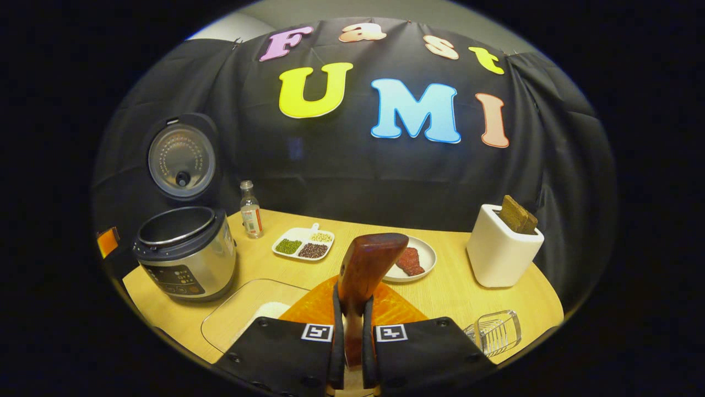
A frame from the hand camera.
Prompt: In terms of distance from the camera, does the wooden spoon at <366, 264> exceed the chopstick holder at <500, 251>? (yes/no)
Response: No.

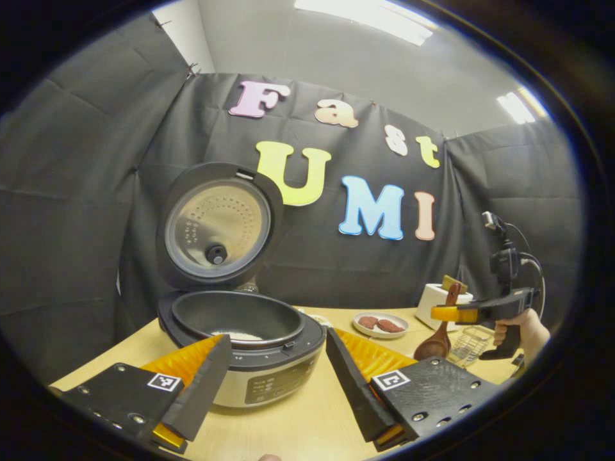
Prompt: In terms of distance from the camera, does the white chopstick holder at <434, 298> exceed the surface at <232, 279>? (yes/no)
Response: Yes.

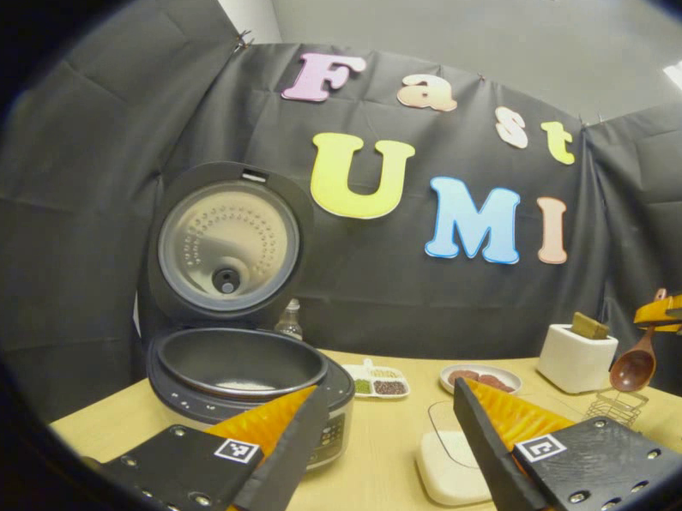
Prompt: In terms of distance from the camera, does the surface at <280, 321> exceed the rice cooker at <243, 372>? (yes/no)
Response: Yes.

